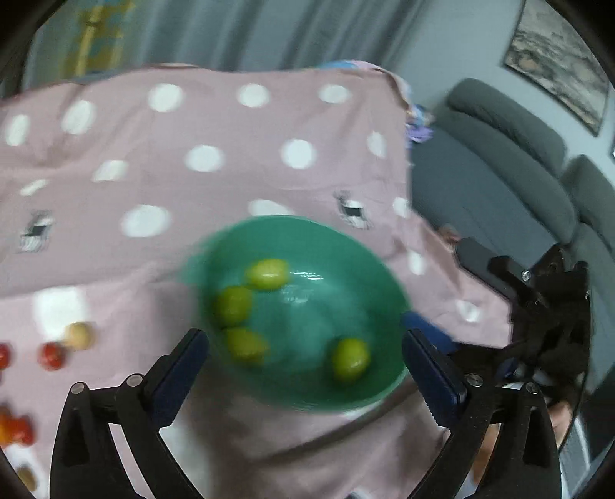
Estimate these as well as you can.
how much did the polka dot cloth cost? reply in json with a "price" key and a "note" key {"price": null, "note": "can't tell the price from a photo"}
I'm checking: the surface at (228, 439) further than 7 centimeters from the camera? yes
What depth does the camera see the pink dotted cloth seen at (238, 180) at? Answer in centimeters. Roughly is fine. 41
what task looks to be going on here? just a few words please sorting small fruit or veg
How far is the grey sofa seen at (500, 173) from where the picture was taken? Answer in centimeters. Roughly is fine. 54
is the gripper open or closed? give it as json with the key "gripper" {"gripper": "open"}
